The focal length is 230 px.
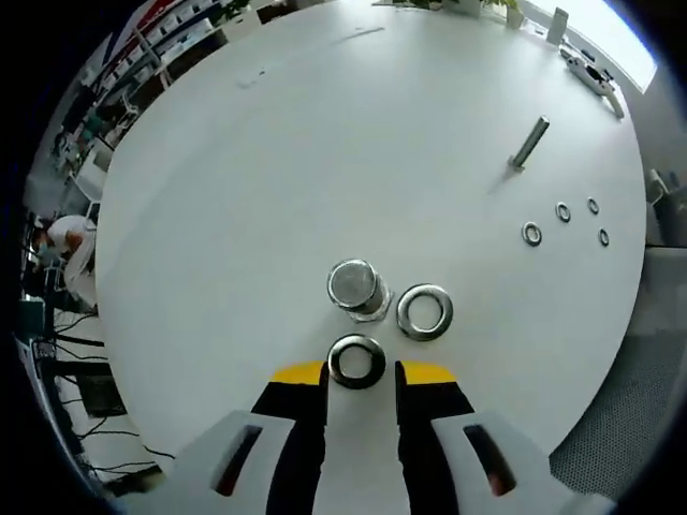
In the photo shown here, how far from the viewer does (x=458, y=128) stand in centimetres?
16.4

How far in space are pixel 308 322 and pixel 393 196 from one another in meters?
0.102

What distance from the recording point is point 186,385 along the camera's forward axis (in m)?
0.135

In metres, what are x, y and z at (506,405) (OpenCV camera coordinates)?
(0.100, 0.096, 0.108)

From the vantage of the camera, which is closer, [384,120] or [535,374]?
[535,374]

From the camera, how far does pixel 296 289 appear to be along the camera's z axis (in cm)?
14.5

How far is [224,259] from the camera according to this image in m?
0.157

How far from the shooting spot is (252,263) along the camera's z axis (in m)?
0.153

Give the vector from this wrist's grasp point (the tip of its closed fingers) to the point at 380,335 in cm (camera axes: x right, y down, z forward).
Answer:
(1.6, -0.8, 0.7)

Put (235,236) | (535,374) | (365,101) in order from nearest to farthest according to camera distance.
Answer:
(535,374), (235,236), (365,101)

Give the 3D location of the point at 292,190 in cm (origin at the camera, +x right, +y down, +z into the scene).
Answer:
(-5.1, -5.7, 16.4)

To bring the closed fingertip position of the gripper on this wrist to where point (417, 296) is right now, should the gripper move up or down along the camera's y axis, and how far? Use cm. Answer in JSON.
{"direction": "up", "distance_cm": 3.0}

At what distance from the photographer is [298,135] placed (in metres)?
0.179

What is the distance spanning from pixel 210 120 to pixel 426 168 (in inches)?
11.50

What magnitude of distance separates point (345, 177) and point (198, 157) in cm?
19.5

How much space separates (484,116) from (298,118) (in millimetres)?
187

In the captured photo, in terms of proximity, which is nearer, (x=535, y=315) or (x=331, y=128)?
(x=535, y=315)

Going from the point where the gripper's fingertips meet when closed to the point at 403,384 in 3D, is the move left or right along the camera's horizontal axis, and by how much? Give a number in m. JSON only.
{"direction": "right", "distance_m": 0.020}

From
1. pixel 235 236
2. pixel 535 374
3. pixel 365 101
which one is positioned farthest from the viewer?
pixel 365 101

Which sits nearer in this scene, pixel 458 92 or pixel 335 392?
pixel 335 392

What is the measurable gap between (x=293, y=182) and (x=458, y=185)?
0.415ft

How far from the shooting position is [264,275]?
5.88 inches

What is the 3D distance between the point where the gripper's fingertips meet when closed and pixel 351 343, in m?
0.008

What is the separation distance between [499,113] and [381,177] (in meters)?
0.164

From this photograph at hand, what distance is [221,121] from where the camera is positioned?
0.210 m

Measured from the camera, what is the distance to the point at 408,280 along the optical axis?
0.137m

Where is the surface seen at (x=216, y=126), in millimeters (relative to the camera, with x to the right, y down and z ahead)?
(-184, -178, 210)
